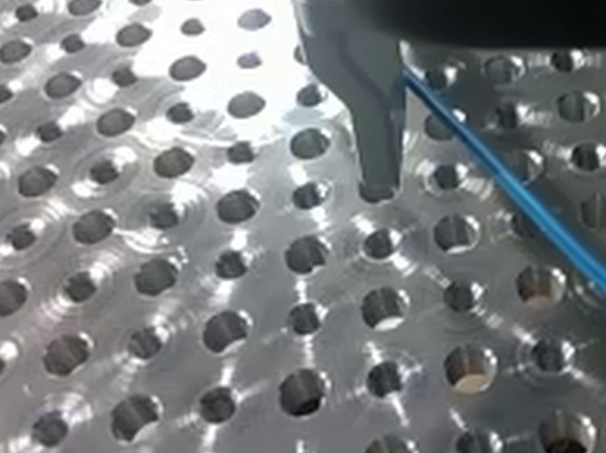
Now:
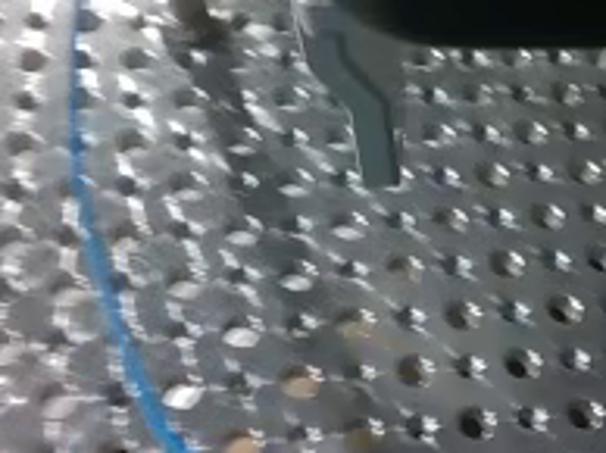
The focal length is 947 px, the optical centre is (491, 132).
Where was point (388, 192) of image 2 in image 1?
out of view
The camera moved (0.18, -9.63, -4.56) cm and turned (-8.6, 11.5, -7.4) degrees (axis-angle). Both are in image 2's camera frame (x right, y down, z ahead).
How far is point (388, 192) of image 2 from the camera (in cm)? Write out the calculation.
Match in image 1: out of view, so can't triangulate
Estimated depth ≈ 26.9 cm
